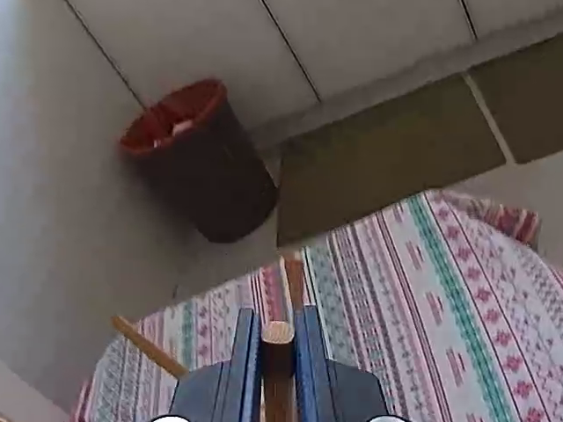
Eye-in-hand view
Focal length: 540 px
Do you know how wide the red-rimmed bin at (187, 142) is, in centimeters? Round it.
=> Roughly 22 cm
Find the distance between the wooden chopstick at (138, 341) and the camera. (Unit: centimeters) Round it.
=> Roughly 40 cm
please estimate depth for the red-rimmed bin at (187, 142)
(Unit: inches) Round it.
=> Roughly 41 in
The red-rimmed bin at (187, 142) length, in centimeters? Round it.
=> Roughly 37 cm
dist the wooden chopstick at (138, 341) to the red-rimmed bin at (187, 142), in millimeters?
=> Roughly 689 mm
